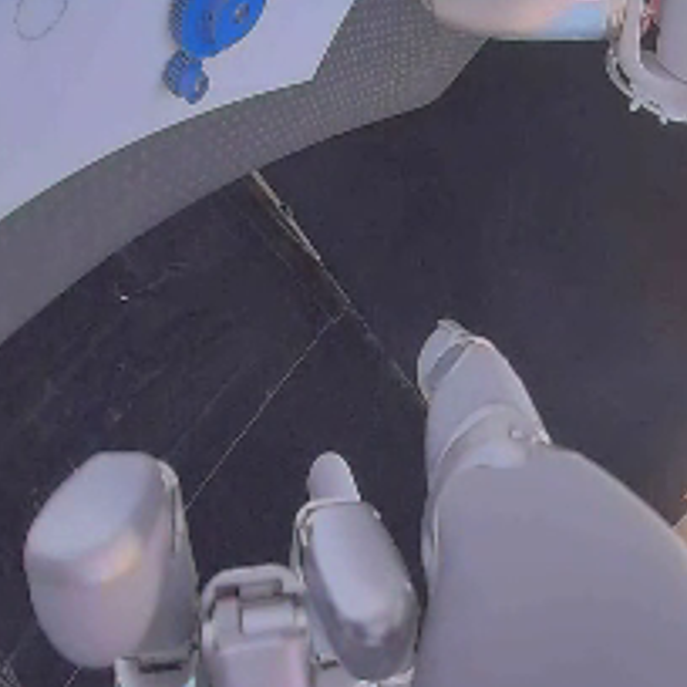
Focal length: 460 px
Pixel (520, 331) and pixel (159, 106): which is further from the camera?
pixel (520, 331)
Would pixel (655, 351) be farther from the viewpoint than pixel (180, 412)?
yes
From where the camera stands, is pixel (143, 375) or pixel (405, 284) closer?
pixel (143, 375)
depth of pixel (254, 116)
(in millimetres) No need to be exact. Write numbers in words.
three hundred eighty-nine millimetres
Pixel (655, 351) to pixel (143, 375), how far in millimetres? No need to be exact. Write numbers in words.
one thousand one hundred forty-five millimetres
Measure how far pixel (520, 331) and pixel (180, 412) are from each other. (in millimetres) No need to be exact. Write numbers in words.
seven hundred sixty-five millimetres
how far is it pixel (405, 284) to pixel (159, 106)
(in millimetres) No need to be exact. Write numbers in words.
eight hundred fifty-two millimetres
